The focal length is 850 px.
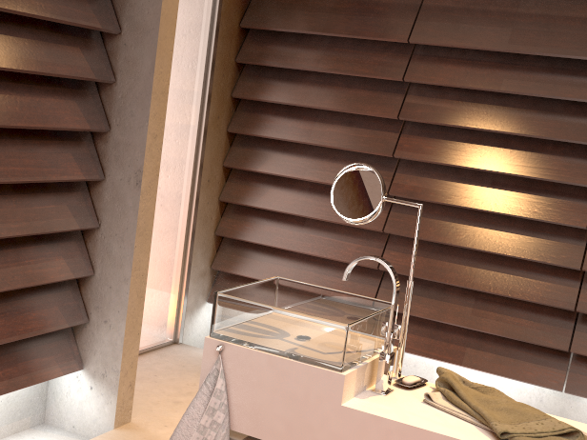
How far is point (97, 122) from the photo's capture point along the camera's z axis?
328 centimetres

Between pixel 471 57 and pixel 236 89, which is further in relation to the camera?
pixel 236 89

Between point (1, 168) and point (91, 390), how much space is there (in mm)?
1010

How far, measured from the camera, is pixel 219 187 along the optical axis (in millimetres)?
4651

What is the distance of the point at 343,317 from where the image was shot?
8.27 feet

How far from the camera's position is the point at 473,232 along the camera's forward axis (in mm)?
4006

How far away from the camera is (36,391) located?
11.5 ft

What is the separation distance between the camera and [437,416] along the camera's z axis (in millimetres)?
2149

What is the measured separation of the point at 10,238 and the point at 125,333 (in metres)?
0.57

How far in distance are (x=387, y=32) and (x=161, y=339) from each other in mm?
1954

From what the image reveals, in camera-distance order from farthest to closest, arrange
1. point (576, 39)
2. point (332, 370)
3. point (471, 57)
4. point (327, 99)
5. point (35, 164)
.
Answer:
point (327, 99)
point (471, 57)
point (576, 39)
point (35, 164)
point (332, 370)

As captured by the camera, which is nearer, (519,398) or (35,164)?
(35,164)

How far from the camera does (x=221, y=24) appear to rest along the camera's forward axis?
4391mm

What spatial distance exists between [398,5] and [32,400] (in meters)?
2.47

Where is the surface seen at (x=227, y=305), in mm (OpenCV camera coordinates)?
(-175, 227, 2316)

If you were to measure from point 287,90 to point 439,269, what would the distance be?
1240mm

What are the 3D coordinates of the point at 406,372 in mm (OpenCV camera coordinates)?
(584, 786, 4376)

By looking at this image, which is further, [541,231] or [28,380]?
[541,231]

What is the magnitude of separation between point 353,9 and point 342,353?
2562 millimetres

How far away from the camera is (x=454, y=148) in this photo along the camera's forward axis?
4028mm

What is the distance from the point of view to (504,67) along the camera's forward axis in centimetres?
390

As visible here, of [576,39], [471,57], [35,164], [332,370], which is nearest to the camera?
[332,370]

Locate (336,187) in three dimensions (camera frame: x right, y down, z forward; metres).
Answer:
(0.13, -0.10, 2.52)
